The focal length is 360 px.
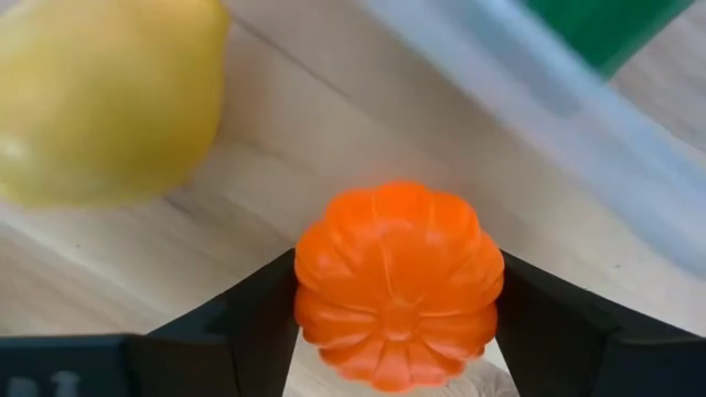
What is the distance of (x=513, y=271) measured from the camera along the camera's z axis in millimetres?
86

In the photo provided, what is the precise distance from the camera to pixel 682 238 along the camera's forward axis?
103 mm

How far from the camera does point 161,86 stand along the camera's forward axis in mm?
64

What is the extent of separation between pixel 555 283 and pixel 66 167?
0.327 feet

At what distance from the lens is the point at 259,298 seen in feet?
0.240

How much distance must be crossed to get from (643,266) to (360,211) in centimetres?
9.0

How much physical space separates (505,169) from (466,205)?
0.030 m

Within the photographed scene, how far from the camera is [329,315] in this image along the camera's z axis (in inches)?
3.09

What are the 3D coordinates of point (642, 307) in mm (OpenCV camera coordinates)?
(86, 32, 107)

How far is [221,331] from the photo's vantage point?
6.0cm

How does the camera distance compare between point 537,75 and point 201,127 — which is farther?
point 537,75

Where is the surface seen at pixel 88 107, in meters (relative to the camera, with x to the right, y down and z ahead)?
(-0.046, -0.016, 0.061)

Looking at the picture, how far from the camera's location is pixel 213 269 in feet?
0.351

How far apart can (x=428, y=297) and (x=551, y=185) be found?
2.08 inches

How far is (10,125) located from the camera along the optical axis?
0.205 feet

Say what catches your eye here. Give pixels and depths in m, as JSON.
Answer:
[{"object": "orange toy pumpkin", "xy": [398, 283], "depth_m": 0.075}]

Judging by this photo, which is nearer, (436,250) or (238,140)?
(436,250)
